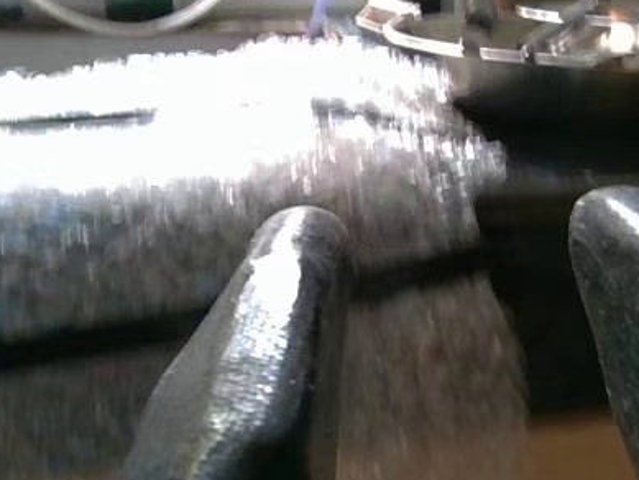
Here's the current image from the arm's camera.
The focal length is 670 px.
Prompt: Compare the depth of the point at x=105, y=250 and the point at x=597, y=176; which is closer to the camera? Format: JSON
Response: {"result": "point at x=105, y=250"}

Prompt: Along the camera's depth axis, how much farther is the point at x=168, y=76 than the point at x=56, y=413 (centimeters)? Format: JSON
Response: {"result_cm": 4.4}

Prompt: How far is the point at x=488, y=97 to the point at x=105, y=250 (centimeters)? Format: JSON
Response: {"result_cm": 15.5}

Prompt: For the point at x=488, y=97 and the point at x=199, y=247, how much farther from the camera is the first (centimeters)? Format: JSON
Response: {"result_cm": 7.2}

Prompt: What's the distance to the point at x=475, y=265 from the camera position (centimeters)? Format: JSON
Response: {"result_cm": 20.0}

